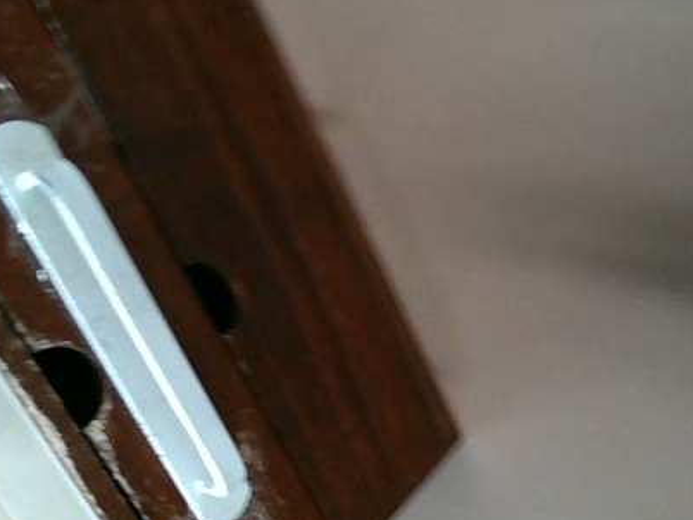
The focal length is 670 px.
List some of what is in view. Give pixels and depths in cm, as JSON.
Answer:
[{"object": "long whitish bar handle", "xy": [114, 329], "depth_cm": 29.6}]

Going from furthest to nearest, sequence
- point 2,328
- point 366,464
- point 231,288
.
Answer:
point 366,464
point 231,288
point 2,328

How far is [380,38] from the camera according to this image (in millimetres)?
352

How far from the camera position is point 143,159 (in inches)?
12.88

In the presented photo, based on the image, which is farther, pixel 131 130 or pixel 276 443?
pixel 276 443

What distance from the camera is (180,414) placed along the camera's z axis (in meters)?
0.31

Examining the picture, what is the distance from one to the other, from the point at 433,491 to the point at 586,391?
0.20 m

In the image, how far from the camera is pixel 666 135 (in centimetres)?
28.3

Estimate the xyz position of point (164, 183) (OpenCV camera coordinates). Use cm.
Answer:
(-9.1, -3.8, 33.3)

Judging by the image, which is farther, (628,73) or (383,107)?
(383,107)

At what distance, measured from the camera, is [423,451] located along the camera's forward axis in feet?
1.45

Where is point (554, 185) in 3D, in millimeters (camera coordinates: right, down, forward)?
(99, -35, 328)

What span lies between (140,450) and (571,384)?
0.786 feet

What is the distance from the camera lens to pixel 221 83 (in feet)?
1.19

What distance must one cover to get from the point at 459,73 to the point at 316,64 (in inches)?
3.65

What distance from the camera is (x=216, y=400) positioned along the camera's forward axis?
0.34 meters

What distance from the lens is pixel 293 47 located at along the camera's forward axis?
0.39 m

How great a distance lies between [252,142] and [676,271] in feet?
0.73
